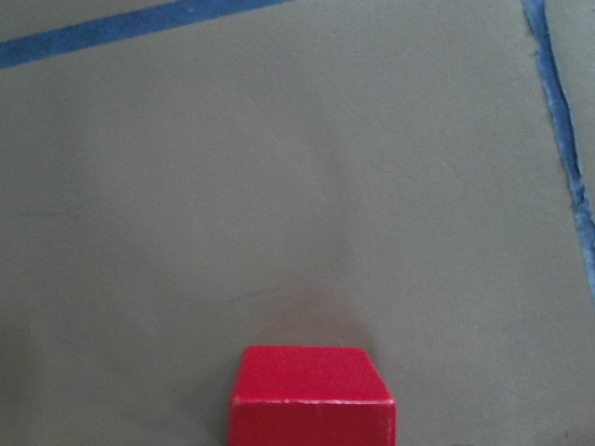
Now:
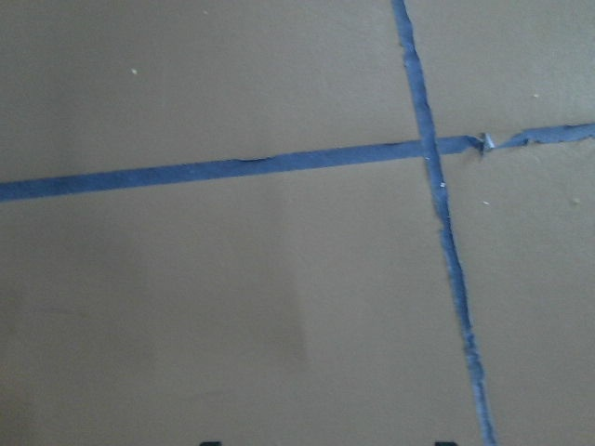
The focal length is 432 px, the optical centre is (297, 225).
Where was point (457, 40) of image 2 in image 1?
out of view
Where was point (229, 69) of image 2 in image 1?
out of view
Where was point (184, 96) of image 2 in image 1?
out of view
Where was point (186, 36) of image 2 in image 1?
out of view
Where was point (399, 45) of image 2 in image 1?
out of view
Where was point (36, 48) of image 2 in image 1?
out of view
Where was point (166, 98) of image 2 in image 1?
out of view
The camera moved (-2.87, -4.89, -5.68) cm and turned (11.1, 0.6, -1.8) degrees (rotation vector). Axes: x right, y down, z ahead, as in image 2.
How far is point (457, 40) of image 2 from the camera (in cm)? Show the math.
In image 1: out of view, so can't triangulate
Depth by eye: about 27.1 cm
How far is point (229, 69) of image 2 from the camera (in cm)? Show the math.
In image 1: out of view, so can't triangulate
Depth by eye: about 25.4 cm
